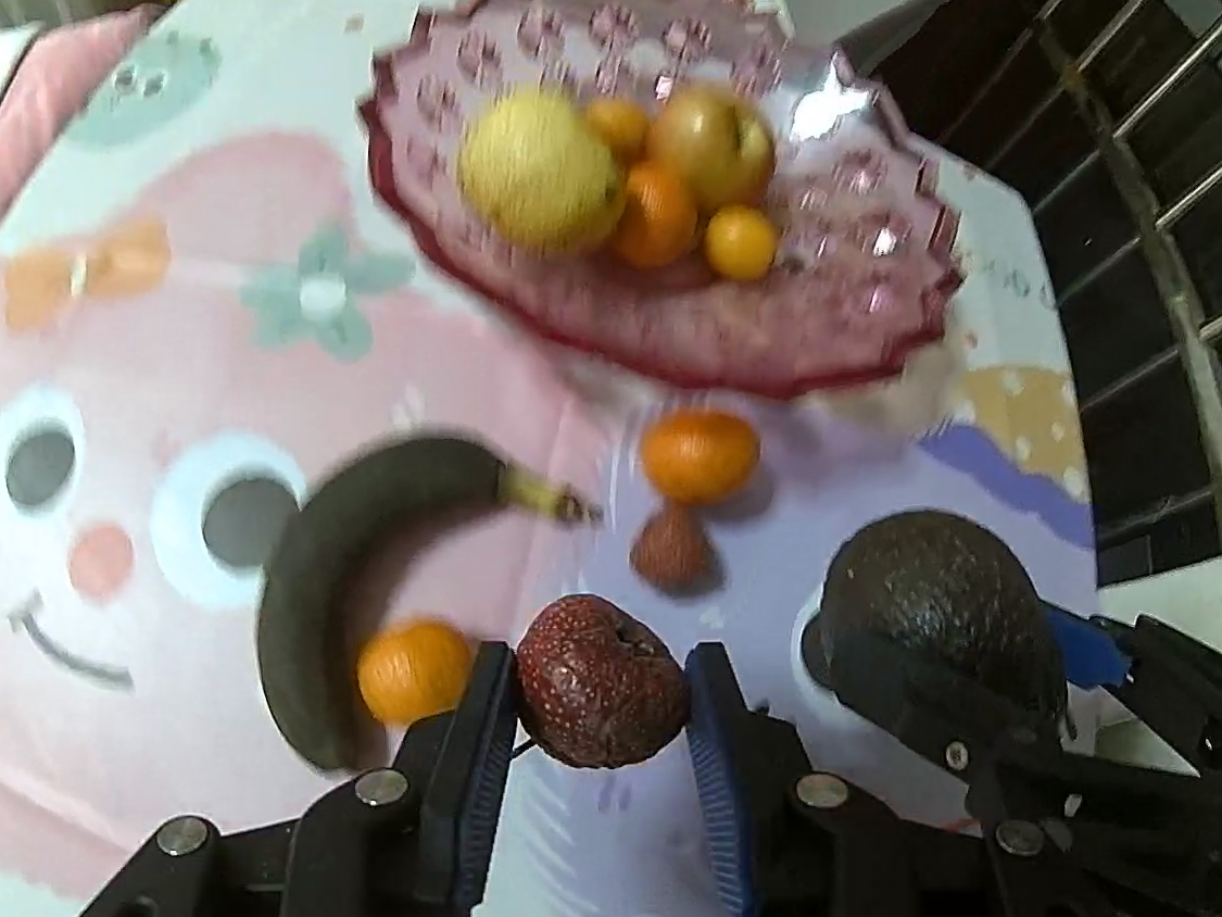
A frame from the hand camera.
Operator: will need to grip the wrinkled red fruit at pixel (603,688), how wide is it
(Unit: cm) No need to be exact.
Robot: 3
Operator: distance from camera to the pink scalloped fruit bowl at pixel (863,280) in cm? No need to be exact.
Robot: 28
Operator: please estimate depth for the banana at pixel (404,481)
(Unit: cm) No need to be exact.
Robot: 22
